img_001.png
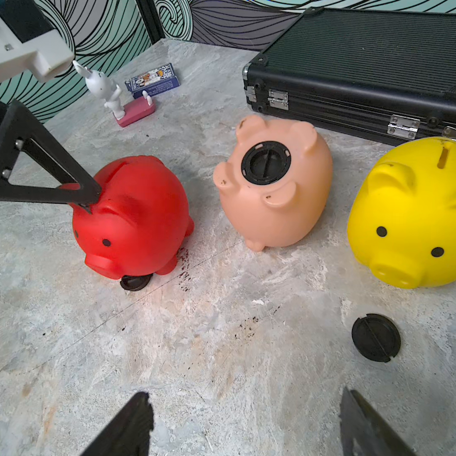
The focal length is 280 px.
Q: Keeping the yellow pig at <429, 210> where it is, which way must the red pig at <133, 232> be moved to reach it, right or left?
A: right
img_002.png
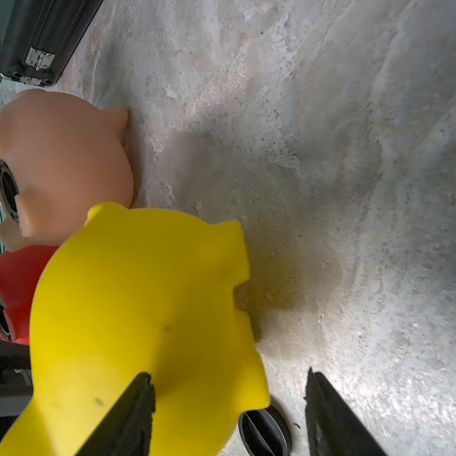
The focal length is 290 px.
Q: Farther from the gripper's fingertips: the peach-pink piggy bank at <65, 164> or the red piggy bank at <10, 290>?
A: red piggy bank
